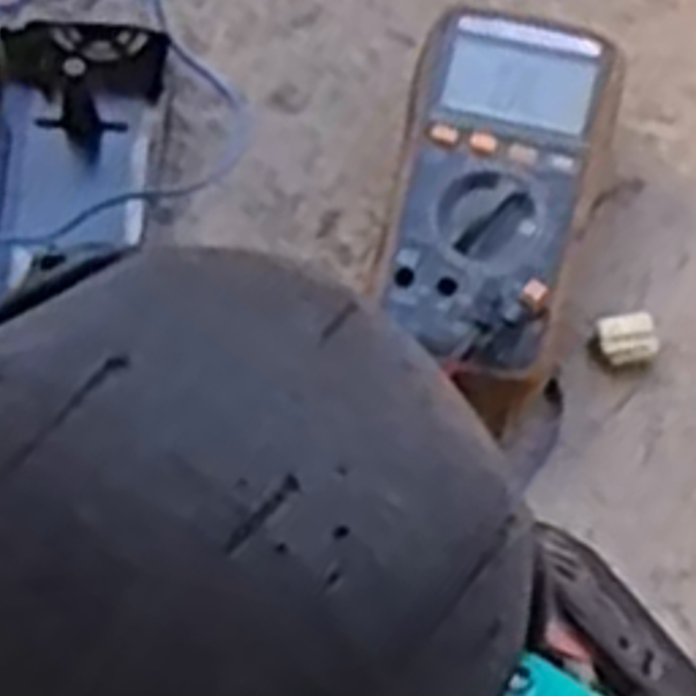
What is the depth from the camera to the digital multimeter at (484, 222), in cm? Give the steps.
Edge pixels: (576, 26), (498, 437)
Real span across the line of sight ~ 19.0 cm
Span in pixels = sqrt((576 - 498)**2 + (437 - 26)**2) = 418 px
Focal length ~ 1860 px
Distance from the camera = focal length * real span / span in pixels = 1860 * 19.0 / 418 = 84.5 cm
